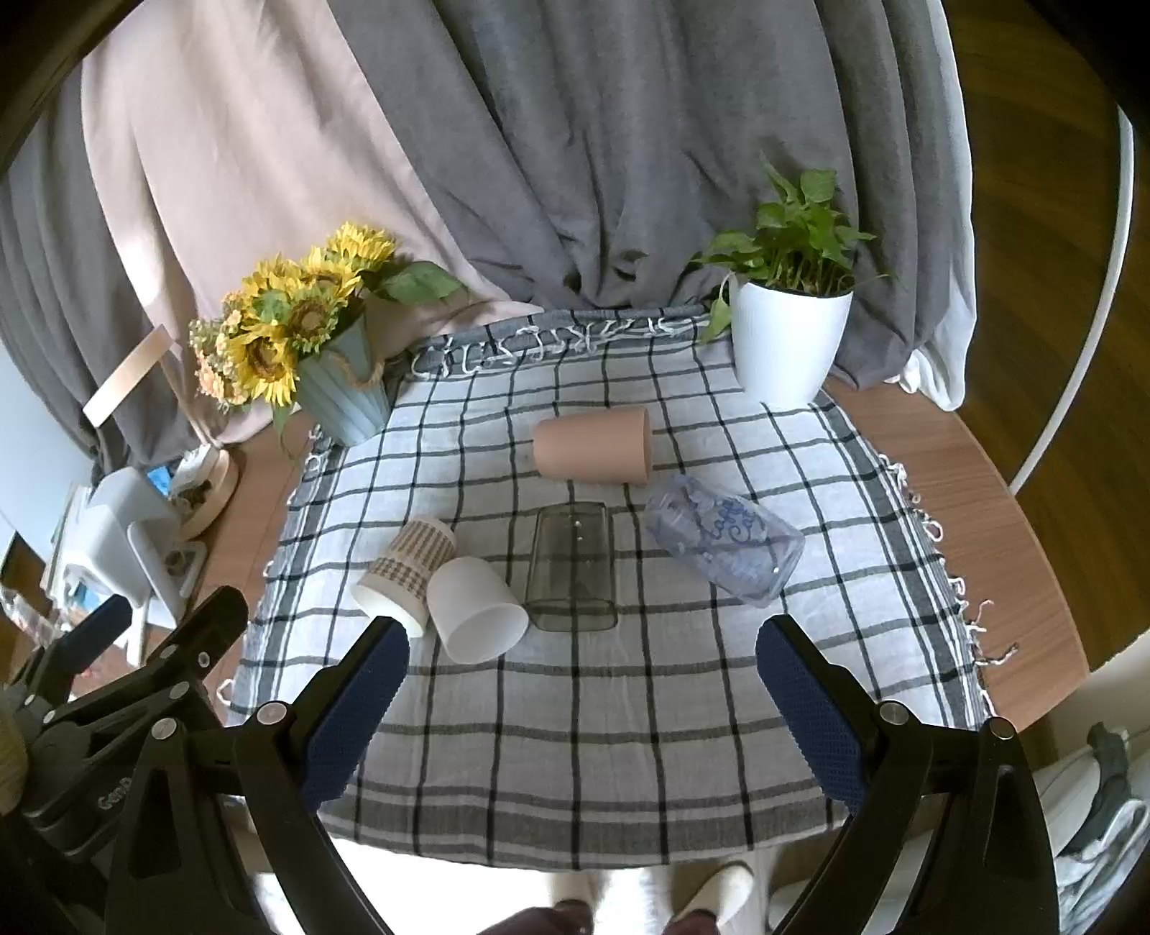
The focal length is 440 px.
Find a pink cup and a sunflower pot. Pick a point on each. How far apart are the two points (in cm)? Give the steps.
Pink cup: at (594, 452), depth ≈ 40.5 cm
Sunflower pot: at (346, 393), depth ≈ 48.8 cm
Gap across the image ≈ 31.8 cm
Depth gap = 48.8 - 40.5 = 8.3 cm
Straight-line distance = √(gap across the image² + depth gap²) = √(31.8² + 8.3²) = 32.9 cm
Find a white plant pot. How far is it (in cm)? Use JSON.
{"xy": [788, 346], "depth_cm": 41.2}
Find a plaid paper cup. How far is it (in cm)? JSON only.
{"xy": [407, 572], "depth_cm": 33.8}
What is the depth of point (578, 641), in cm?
34.2
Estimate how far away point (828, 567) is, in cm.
34.4
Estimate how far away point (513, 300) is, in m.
0.629
